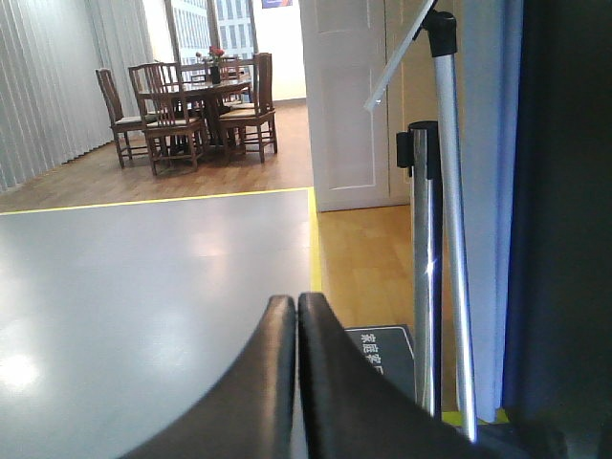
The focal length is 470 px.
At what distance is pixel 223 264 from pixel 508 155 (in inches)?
63.65

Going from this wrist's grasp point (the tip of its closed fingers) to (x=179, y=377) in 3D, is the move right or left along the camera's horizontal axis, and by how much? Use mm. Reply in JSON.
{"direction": "left", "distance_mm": 394}

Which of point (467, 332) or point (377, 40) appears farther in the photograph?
point (377, 40)

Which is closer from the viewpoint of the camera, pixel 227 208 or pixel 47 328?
pixel 47 328

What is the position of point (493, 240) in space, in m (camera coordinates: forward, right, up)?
(1.093, 0.459, -0.075)

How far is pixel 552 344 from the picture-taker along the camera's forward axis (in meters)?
0.965

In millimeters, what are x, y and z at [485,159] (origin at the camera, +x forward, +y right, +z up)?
(1043, 419, 107)

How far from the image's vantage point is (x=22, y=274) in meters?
2.626

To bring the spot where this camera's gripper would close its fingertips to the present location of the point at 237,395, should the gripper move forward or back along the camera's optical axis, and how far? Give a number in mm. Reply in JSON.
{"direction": "back", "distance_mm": 46}

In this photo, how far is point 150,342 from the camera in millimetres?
1810

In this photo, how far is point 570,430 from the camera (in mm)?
926

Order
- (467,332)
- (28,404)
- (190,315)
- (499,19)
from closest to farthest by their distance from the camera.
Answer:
(467,332) → (499,19) → (28,404) → (190,315)

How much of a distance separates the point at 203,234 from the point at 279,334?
9.044 feet

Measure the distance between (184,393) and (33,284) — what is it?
1.401 m

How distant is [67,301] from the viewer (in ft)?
7.330

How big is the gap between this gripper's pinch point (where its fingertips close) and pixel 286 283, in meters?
2.024

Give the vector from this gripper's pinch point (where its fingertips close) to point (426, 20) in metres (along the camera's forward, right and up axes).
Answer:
(0.483, 0.166, 0.269)

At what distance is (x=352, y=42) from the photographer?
262.4 centimetres

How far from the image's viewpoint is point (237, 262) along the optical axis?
2.371 meters

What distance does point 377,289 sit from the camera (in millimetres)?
1987

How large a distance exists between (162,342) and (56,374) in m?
0.376

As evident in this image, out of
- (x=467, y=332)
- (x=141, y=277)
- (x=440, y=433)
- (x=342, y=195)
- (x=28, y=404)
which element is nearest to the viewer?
(x=440, y=433)

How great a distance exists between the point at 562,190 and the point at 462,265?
334 millimetres

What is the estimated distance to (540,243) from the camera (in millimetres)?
969

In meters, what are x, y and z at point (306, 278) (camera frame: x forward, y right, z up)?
(2.129, 0.052, -0.321)

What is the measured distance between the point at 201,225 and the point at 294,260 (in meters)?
0.869

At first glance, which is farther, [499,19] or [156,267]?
[156,267]
